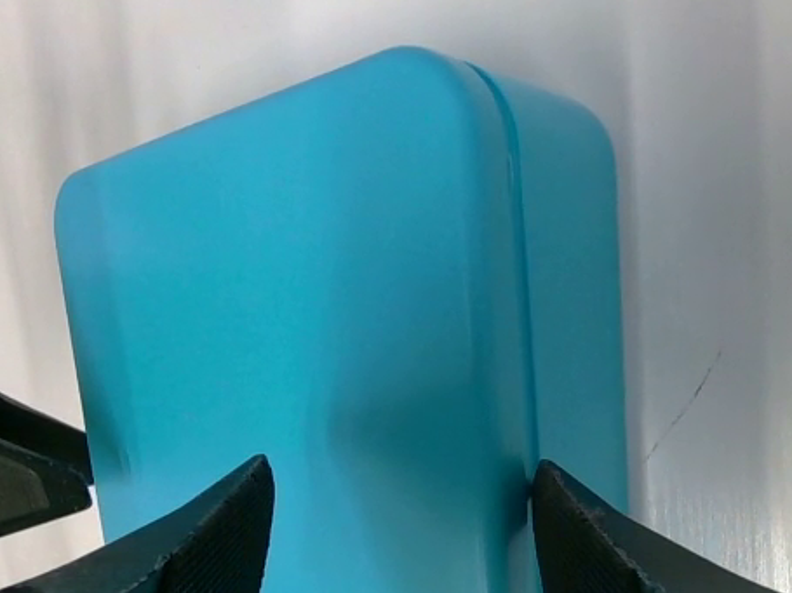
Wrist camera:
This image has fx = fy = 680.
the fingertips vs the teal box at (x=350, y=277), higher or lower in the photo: lower
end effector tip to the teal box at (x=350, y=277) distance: 1.8 inches
